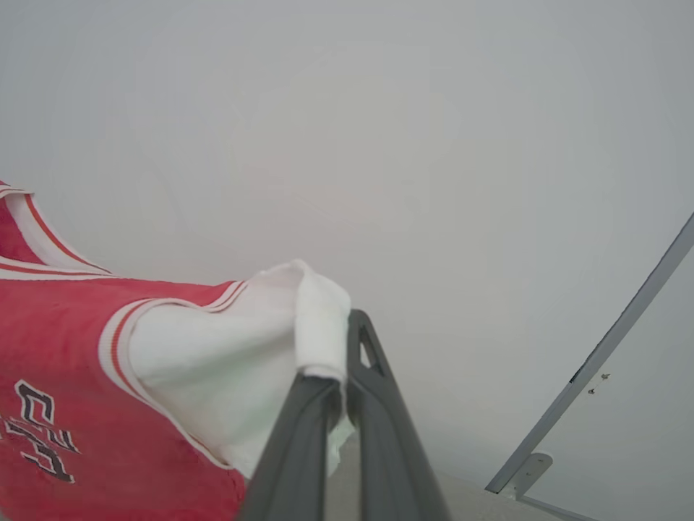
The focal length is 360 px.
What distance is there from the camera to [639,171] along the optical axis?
0.40 m

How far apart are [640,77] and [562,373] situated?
1.313 feet

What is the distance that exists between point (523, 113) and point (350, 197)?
217 mm

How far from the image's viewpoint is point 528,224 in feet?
1.46

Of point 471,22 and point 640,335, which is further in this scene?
point 640,335

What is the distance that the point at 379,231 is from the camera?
48.6 centimetres

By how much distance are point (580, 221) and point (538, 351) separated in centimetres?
20.6

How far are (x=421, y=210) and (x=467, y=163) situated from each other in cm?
7.9

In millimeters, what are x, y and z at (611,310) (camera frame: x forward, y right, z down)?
(482, 351, 67)

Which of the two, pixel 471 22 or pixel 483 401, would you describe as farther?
pixel 483 401

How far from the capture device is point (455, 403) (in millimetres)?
616

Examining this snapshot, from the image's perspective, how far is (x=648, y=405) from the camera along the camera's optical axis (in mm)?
561

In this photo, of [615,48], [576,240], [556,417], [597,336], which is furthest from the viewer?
[556,417]

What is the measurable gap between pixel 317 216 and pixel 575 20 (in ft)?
1.14

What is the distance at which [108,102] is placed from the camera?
0.47 meters

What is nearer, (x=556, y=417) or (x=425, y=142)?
(x=425, y=142)

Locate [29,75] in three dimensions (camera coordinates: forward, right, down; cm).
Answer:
(46.7, -44.1, -25.7)

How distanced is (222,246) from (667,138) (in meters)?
0.56

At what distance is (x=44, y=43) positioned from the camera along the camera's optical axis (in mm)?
444

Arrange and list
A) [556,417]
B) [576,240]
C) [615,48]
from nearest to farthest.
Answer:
[615,48]
[576,240]
[556,417]

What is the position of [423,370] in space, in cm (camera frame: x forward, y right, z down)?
(59.3, 12.4, 18.1)

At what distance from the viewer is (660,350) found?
51.1 centimetres

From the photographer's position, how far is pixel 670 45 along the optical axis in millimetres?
341
